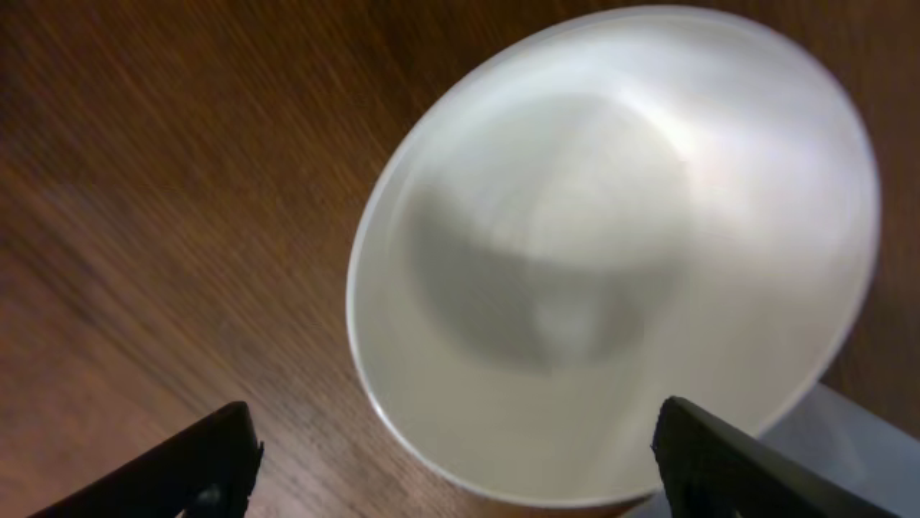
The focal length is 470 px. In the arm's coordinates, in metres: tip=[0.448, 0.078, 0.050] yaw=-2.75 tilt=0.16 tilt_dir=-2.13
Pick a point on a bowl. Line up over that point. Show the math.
Bowl: pixel (618, 238)
Spot straight below the gripper: (435, 299)
Offset right in the image ≈ 0.059 m
Offset up in the image ≈ 0.019 m
Image right, in the arm's axes = (cos(yaw), sin(yaw)) = (cos(-2.75), sin(-2.75)) = (-0.924, -0.382)
Image up, in the arm's axes = (-sin(yaw), cos(yaw)) = (0.382, -0.924)
Move = offset right × image right + offset up × image up = 0.059 × (-0.924, -0.382) + 0.019 × (0.382, -0.924) = (-0.047, -0.040) m
New position = tip + move = (0.448, 0.078) + (-0.047, -0.040) = (0.401, 0.038) m
Length of the move = √((-0.047)² + (-0.040)²) = 0.062 m
Already lined up (within 0.02 m)? 0.062 ≥ 0.02, so no
